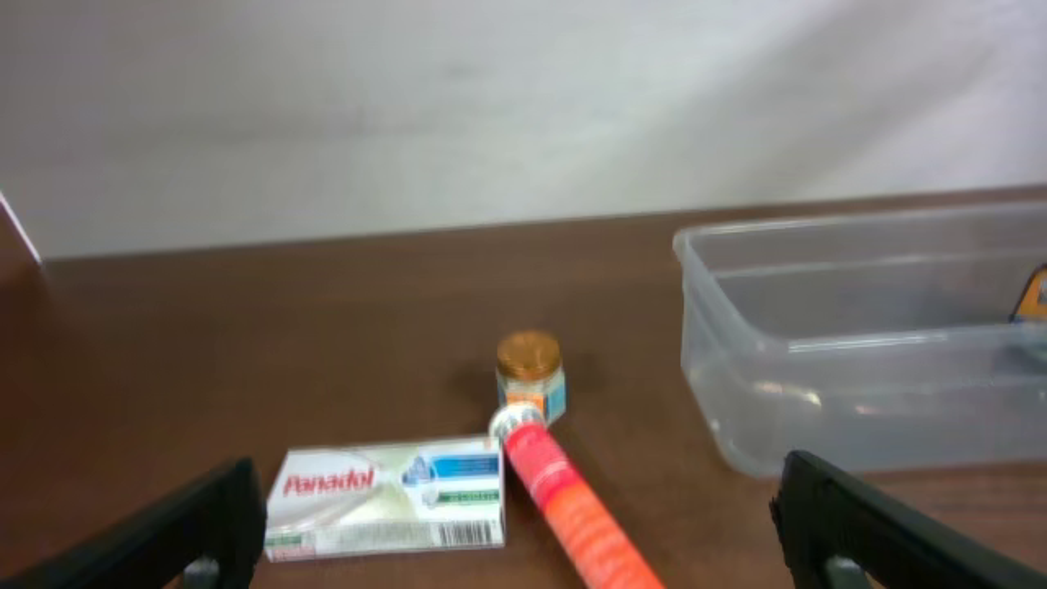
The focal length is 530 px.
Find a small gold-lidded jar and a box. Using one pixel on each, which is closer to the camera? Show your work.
Small gold-lidded jar: at (532, 383), depth ≈ 32.0 cm
Box: at (398, 498), depth ≈ 26.6 cm
Depths: 26.6 < 32.0
Answer: box
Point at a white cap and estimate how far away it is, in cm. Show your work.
Pixel: (517, 414)
Opposite edges: (489, 427), (538, 409)
Span in pixels = √((538 − 489)² + (427 − 409)²) = 52 px
Real span ≈ 3.0 cm
Distance = focal length × real span ÷ span in pixels = 530 × 3.0 ÷ 52 = 30.6 cm
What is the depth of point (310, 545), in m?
0.265
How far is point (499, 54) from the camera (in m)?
0.541
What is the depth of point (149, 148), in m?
0.576
